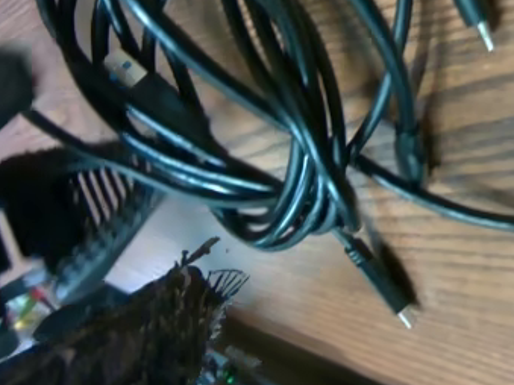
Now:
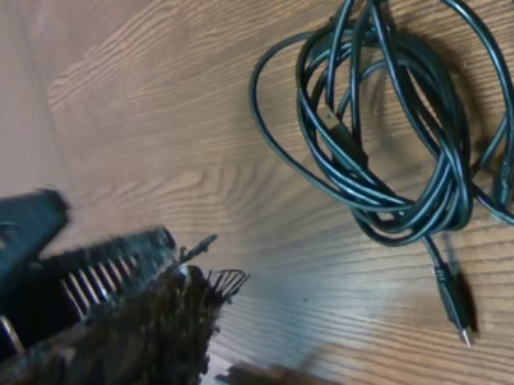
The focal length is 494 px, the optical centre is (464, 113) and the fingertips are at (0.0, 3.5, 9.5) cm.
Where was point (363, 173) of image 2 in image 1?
[202, 154]
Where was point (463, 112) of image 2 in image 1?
[318, 59]
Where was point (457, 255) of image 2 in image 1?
[374, 225]
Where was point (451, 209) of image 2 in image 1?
[330, 207]
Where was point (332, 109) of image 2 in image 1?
[133, 51]
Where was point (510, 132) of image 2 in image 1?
[399, 94]
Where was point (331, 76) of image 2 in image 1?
out of view
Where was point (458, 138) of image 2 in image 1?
[312, 117]
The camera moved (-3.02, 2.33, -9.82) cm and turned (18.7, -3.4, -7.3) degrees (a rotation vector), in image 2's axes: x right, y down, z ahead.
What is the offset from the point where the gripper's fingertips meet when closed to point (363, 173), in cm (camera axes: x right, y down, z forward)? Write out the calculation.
Match in image 1: (202, 154)
Lens distortion: small
With the camera's turn undone = (202, 154) rotated by (-18.7, 3.4, 7.3) degrees = (208, 288)
Shift in x = 208 − 363 = -155 px
Pixels from centre = 208 − 464 = -256 px
Depth = (focal length × move right − pixels from centre × move ahead) / shift = (494 × (-3.02) − (-256) × (-9.82)) / (-155) = (-1491.88 − 2513.92) / (-155) = -4005.8 / (-155) = 25.8 cm
Right of the camera = (x − centre x) × depth / focal length = (363 − 464) × 25.8 / 494 = -5.3 cm
Down from the camera = (y − centre y) × depth / focal length = (173 − 113) × 25.8 / 494 = 3.1 cm
Offset = (right, down, depth) − fingertips = (-5.3, 3.1, 25.8) − (0.0, 3.5, 9.5) = (-5.3, -0.4, 16.3) cm
Would closing now pinch that exact spot? no
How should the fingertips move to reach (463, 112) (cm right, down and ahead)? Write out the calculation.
Match in image 1: (318, 59)
Lens distortion: small
With the camera's turn undone = (318, 59) rotated by (-18.7, 3.4, 7.3) degrees = (346, 205)
Shift in x = 346 − 463 = -117 px
Pixels from centre = 346 − 464 = -118 px
Depth = (focal length × move right − pixels from centre × move ahead) / shift = (494 × (-3.02) − (-118) × (-9.82)) / (-117) = (-1491.88 − 1158.76) / (-117) = -2650.64 / (-117) = 22.7 cm
Right of the camera = (x − centre x) × depth / focal length = (463 − 464) × 22.7 / 494 = 0.0 cm
Down from the camera = (y − centre y) × depth / focal length = (112 − 113) × 22.7 / 494 = 0.0 cm
Offset = (right, down, depth) − fingertips = (0.0, 0.0, 22.7) − (0.0, 3.5, 9.5) = (0.0, -3.5, 13.2) cm
Would closing now pinch that exact spot? no
